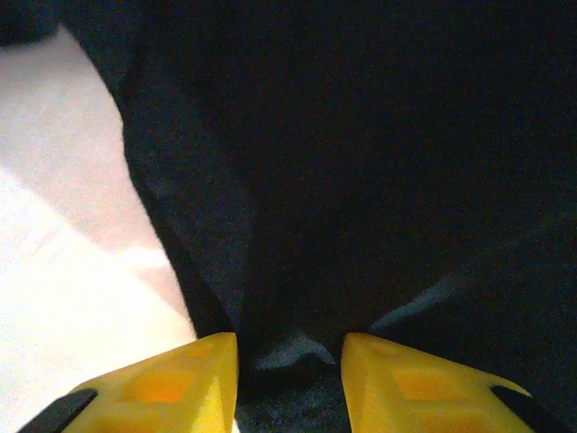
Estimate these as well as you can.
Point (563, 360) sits 9.1 cm from the camera.
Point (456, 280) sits 8.8 cm from the camera.
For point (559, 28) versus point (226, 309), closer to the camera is point (559, 28).
